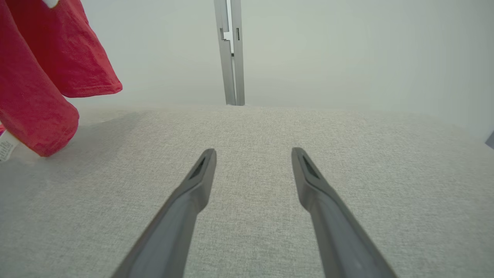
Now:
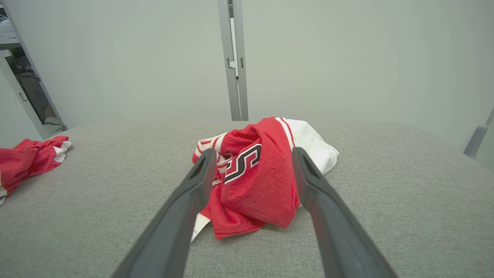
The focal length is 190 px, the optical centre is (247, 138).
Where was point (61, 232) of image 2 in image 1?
out of view
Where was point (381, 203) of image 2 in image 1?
[424, 242]
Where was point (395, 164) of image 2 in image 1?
[434, 176]
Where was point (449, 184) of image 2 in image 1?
out of view
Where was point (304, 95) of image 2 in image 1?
[310, 76]
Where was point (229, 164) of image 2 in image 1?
hidden
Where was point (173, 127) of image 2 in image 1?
[148, 112]
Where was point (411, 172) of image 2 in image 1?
[456, 189]
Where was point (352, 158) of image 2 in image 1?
[377, 165]
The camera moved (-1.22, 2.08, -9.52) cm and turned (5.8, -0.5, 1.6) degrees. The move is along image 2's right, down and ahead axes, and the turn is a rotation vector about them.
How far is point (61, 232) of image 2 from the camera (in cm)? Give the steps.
Same point in image 1: out of view, so can't triangulate
Estimated depth ≈ 24.5 cm
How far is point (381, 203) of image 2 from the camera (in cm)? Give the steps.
Same point in image 1: (424, 242)
Lens distortion: too large to triangulate
Estimated depth ≈ 25.1 cm
